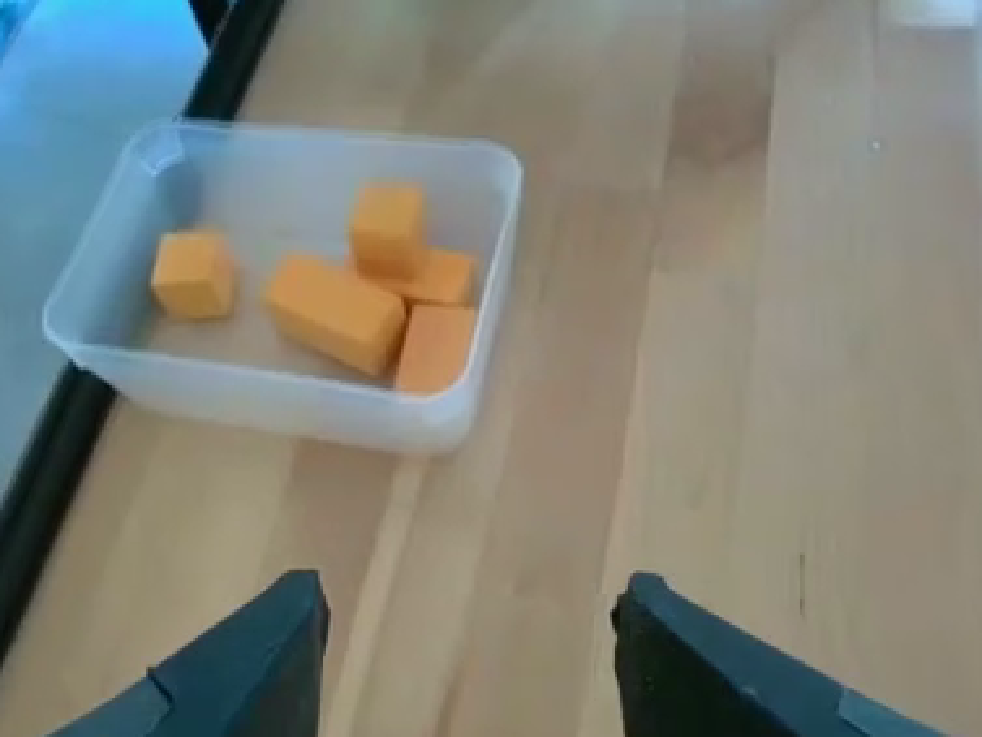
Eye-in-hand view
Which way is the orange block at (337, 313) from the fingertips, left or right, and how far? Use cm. left by 3.7
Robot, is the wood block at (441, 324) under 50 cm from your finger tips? Yep.
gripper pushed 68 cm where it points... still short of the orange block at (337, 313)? Nope.
